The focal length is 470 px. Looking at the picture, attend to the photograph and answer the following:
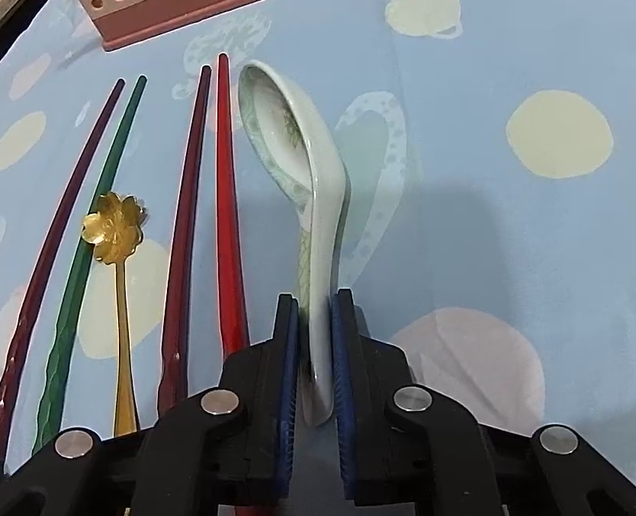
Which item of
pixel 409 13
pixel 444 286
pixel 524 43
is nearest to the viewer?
pixel 444 286

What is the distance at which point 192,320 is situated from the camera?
14.3 centimetres

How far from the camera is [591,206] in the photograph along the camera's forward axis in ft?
0.379

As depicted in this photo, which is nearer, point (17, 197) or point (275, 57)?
point (275, 57)

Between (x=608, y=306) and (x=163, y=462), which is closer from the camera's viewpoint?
(x=163, y=462)

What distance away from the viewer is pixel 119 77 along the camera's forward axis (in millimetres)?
242

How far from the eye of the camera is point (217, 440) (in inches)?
2.95

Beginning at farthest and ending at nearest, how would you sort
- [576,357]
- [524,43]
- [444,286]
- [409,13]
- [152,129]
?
[152,129] → [409,13] → [524,43] → [444,286] → [576,357]

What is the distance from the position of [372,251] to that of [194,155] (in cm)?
8.7

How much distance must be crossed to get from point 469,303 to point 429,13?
130 mm

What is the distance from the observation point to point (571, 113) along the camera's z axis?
13.1cm

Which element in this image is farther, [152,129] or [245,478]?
[152,129]

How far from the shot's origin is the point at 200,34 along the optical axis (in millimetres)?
230

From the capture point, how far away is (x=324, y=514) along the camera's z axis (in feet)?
0.339

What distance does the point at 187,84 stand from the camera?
210mm

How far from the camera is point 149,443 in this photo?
0.069m

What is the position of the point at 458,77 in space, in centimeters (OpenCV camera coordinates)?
(5.0, -6.3, 15.4)

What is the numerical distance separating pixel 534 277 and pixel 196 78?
0.576ft

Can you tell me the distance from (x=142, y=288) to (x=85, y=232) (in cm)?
3.6

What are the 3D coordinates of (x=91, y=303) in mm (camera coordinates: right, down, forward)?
(-85, 19, 163)

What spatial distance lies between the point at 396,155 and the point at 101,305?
11.7 cm

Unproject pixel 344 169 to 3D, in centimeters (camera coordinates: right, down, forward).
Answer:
(0.8, -2.7, 14.2)

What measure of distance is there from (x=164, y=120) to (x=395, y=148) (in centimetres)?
11.2
